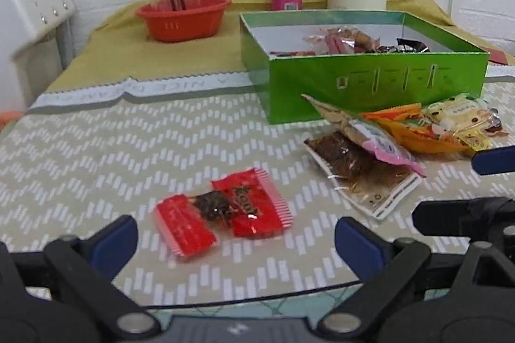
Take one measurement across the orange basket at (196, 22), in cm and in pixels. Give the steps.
Physical size: about 14.3 cm
Opposite edges: (146, 24), (223, 14)
Size in the image = sqrt((223 - 146)^2 + (24 - 14)^2) = 78 px
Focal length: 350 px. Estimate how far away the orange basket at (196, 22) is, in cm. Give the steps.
Distance from the camera = focal length * physical size / size in the image = 350 * 14.3 / 78 = 64.2 cm
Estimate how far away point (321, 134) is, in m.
0.332
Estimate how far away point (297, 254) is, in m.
0.213
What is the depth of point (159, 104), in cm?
40.6
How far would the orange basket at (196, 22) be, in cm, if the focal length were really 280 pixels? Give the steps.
Distance from the camera = focal length * physical size / size in the image = 280 * 14.3 / 78 = 51.3 cm
